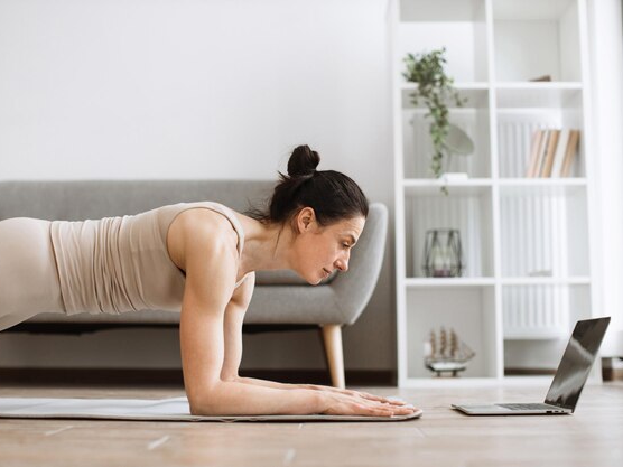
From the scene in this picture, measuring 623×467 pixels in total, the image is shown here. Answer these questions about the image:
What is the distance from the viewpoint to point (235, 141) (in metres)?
3.91

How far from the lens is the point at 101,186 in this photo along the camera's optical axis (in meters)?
3.60

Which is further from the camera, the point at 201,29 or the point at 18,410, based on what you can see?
the point at 201,29

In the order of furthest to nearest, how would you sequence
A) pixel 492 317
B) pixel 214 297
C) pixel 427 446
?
pixel 492 317
pixel 214 297
pixel 427 446

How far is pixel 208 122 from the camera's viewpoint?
3931 millimetres

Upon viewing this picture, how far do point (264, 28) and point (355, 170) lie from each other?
87 cm

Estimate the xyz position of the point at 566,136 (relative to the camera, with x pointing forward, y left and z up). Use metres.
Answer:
(3.51, -1.14, 0.44)

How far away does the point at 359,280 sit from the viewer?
301 centimetres

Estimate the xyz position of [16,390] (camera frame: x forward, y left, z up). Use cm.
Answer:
(288, 109, -58)

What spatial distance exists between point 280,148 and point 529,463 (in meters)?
2.95

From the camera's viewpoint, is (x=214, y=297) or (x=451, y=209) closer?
(x=214, y=297)

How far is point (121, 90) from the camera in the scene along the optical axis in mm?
3957

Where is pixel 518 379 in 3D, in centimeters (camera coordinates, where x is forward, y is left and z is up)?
(331, -87, -61)

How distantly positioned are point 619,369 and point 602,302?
0.38 metres

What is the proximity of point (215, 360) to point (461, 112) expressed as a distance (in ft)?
8.39

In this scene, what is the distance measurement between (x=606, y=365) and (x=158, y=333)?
207 cm

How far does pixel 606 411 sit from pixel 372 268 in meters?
1.29

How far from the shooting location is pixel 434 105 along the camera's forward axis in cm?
354

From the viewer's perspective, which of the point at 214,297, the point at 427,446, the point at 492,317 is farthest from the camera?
the point at 492,317

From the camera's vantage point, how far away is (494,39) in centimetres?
383

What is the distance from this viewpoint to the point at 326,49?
12.9 ft

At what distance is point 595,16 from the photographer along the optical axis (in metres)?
3.51

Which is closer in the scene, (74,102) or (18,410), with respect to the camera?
(18,410)
